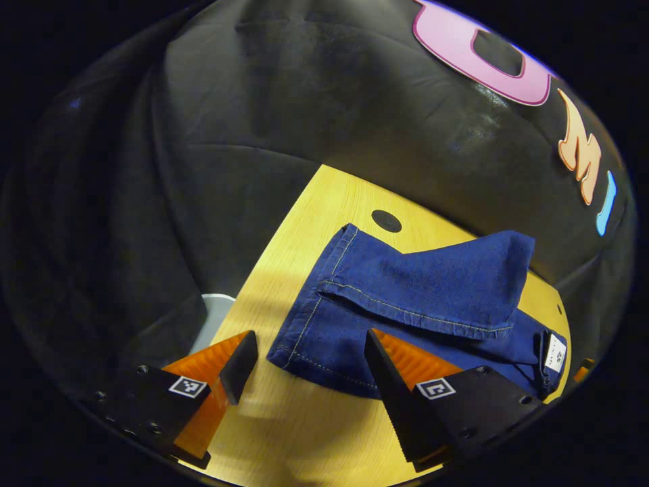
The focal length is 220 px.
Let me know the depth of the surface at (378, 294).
~17.7 cm
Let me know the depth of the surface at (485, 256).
~14.9 cm
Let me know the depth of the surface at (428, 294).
~16.6 cm
